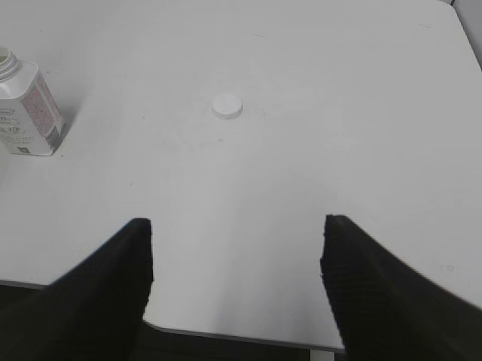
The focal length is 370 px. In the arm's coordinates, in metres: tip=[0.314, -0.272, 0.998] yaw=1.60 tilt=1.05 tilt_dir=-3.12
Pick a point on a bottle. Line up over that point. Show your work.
Bottle: at (31, 118)
Where the gripper would land: below the picture
Error right in the picture ≈ -0.211 m
Error up in the picture ≈ 0.224 m
Picture right, in the arm's axes = (cos(yaw), sin(yaw)) = (cos(1.60), sin(1.60)) = (-0.029, 1.000)
Picture up, in the arm's axes = (-sin(yaw), cos(yaw)) = (-1.000, -0.029)
Move = error right × picture right + error up × picture up = -0.211 × (-0.029, 1.000) + 0.224 × (-1.000, -0.029) = (-0.218, -0.217) m
Target = tip + move = (0.314, -0.272) + (-0.218, -0.217) = (0.096, -0.489) m
Distance to move = √((-0.218)² + (-0.217)²) = 0.308 m
Lined up already (within 0.02 m)? 0.308 ≥ 0.02, so no
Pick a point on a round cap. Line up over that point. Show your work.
Round cap: at (227, 104)
Where the gripper would land: below the picture
Error right in the picture ≈ -0.005 m
Error up in the picture ≈ 0.305 m
Picture right, in the arm's axes = (cos(yaw), sin(yaw)) = (cos(1.60), sin(1.60)) = (-0.029, 1.000)
Picture up, in the arm's axes = (-sin(yaw), cos(yaw)) = (-1.000, -0.029)
Move = error right × picture right + error up × picture up = -0.005 × (-0.029, 1.000) + 0.305 × (-1.000, -0.029) = (-0.305, -0.014) m
Target = tip + move = (0.314, -0.272) + (-0.305, -0.014) = (0.009, -0.286) m
Distance to move = √((-0.305)² + (-0.014)²) = 0.305 m
Lined up already (within 0.02 m)? 0.305 ≥ 0.02, so no
